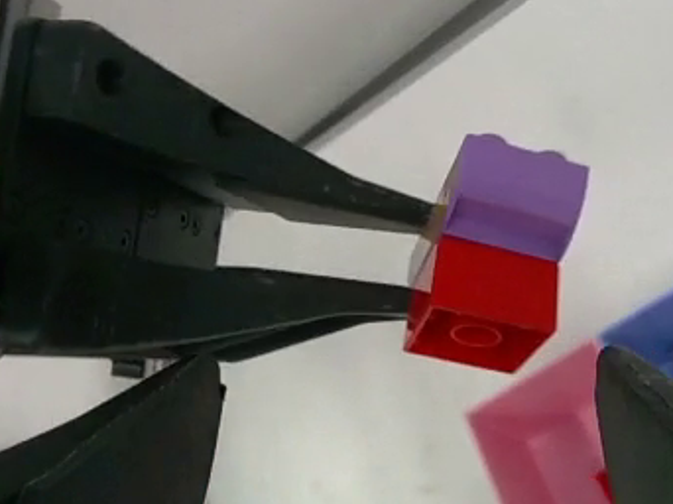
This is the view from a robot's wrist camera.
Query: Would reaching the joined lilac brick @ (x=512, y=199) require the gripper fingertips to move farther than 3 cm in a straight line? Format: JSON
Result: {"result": true}
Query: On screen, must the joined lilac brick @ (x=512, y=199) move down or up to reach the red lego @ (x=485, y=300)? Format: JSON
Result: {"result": "down"}
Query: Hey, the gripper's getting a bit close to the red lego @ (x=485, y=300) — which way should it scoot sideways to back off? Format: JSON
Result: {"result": "left"}
